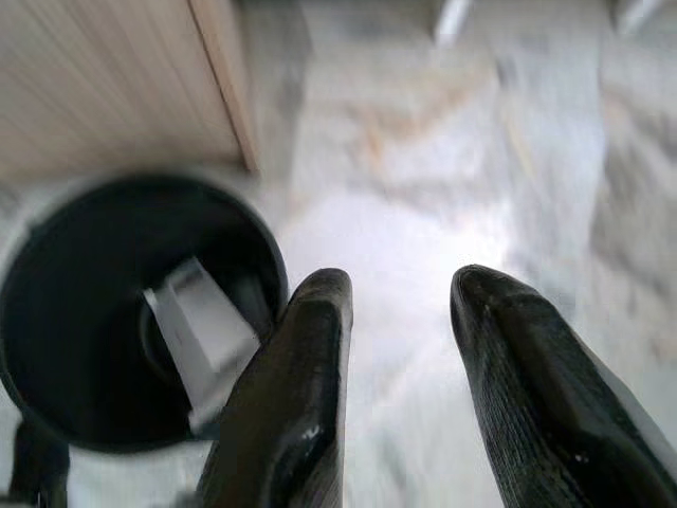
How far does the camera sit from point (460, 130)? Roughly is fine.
82 cm
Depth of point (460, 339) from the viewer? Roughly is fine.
9 cm
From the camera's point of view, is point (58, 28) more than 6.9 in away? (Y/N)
Y
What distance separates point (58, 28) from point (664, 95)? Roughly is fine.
104 cm
